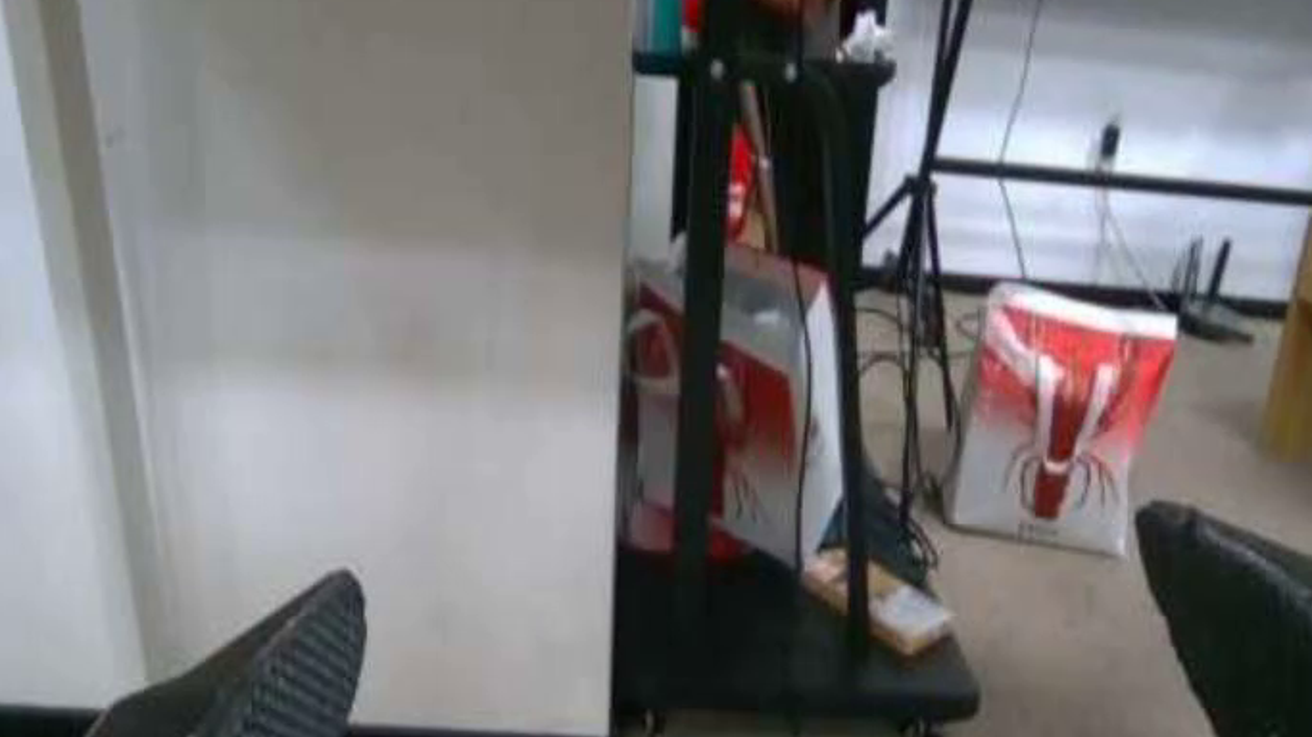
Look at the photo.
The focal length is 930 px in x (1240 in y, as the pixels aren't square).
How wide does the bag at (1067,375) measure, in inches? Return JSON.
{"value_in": 10.7}

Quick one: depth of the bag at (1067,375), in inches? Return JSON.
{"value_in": 58.1}

